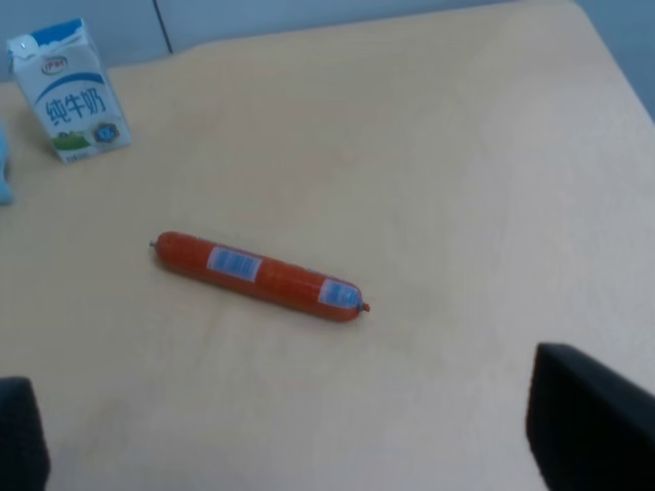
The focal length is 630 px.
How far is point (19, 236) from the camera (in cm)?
50.3
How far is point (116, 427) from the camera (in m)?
0.403
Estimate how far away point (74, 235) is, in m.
0.498
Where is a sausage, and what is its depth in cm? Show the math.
Position in the image: (267, 278)
Edges: (150, 243), (369, 310)
Size in the image = √((369 − 150)² + (310 − 243)²) = 229 px
Actual size ≈ 17.0 cm
Distance from the camera = focal length × actual size / size in the image = 630 × 17.0 / 229 = 46.8 cm
